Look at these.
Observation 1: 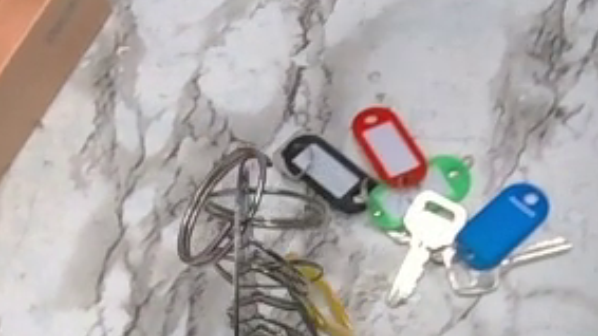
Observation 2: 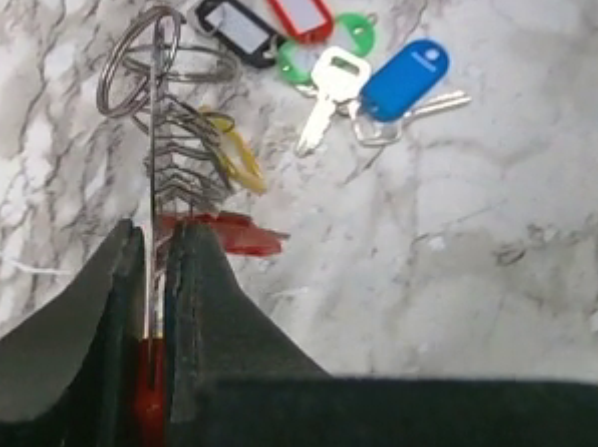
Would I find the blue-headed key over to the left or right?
Right.
